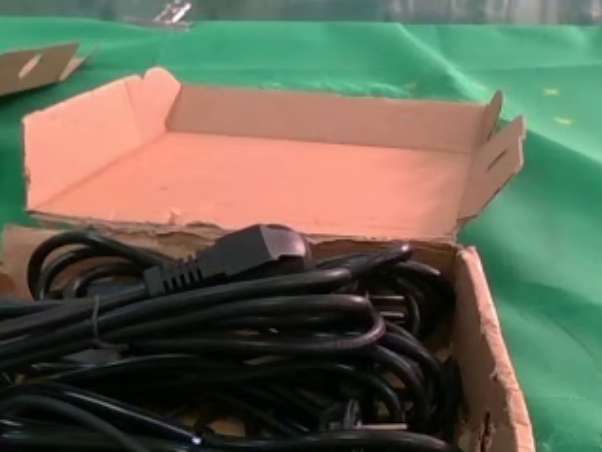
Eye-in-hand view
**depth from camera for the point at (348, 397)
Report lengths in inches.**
About 11.1 inches.

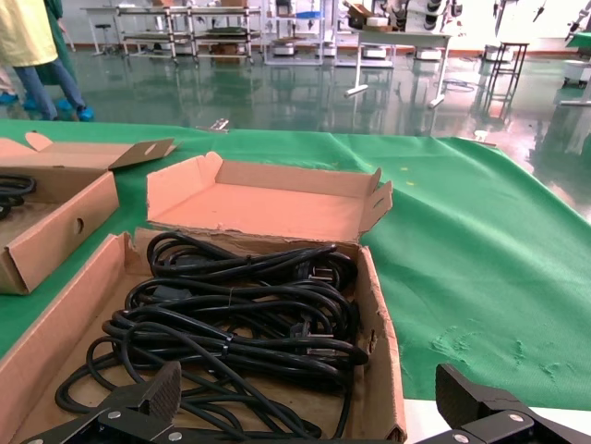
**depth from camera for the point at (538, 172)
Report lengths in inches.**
About 88.3 inches.

